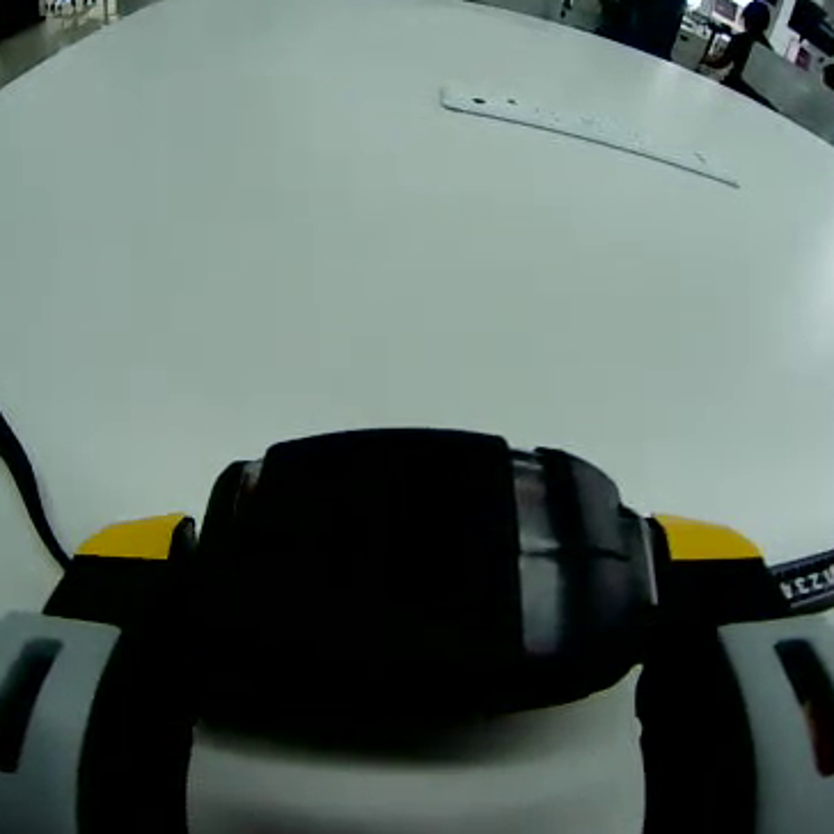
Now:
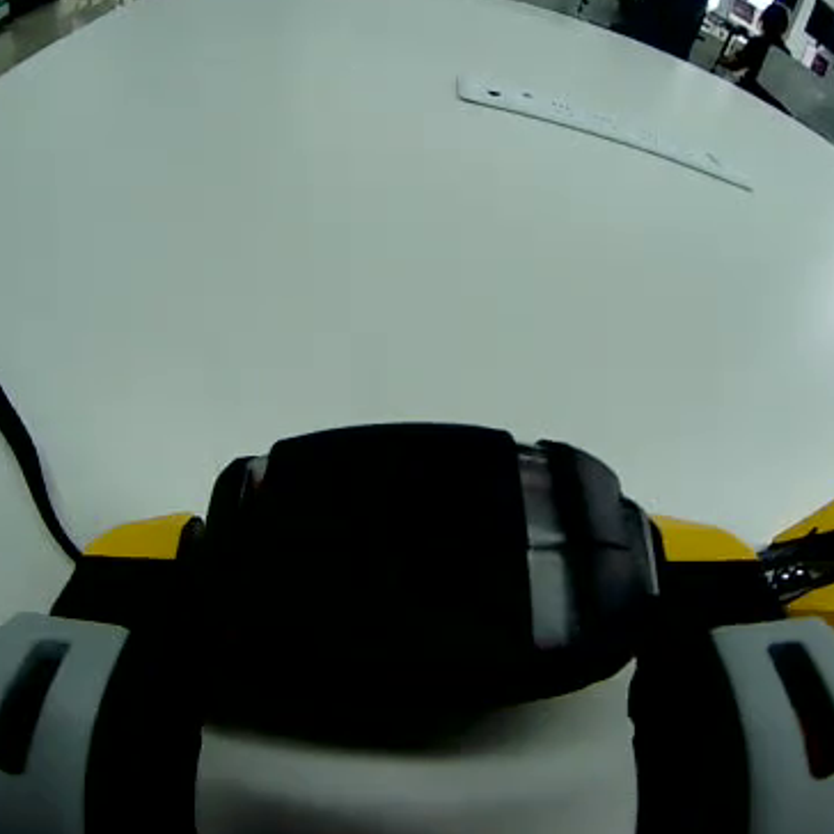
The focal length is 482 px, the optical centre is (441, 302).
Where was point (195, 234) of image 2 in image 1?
[184, 250]
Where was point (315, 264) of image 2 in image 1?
[303, 275]
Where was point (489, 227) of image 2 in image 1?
[476, 233]
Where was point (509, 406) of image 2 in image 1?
[505, 413]
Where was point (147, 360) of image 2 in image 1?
[139, 376]
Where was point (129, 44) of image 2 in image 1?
[115, 63]
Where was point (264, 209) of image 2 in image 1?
[252, 223]
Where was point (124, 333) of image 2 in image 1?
[116, 349]
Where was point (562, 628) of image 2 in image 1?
[554, 635]
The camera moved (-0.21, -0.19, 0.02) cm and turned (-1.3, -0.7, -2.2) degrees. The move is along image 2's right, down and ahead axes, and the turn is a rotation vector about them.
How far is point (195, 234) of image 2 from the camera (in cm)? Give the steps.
Same point in image 1: (184, 250)
Lens distortion: too large to triangulate
Depth by eye ≈ 19.4 cm
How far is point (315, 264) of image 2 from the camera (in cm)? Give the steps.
Same point in image 1: (303, 275)
Lens distortion: small
Without the rotation = (303, 275) rotated by (1.3, 0.7, 2.2) degrees = (310, 259)
Parallax in x = 310 - 315 = -5 px, too small to triangulate
Depth by eye ≈ 19.7 cm
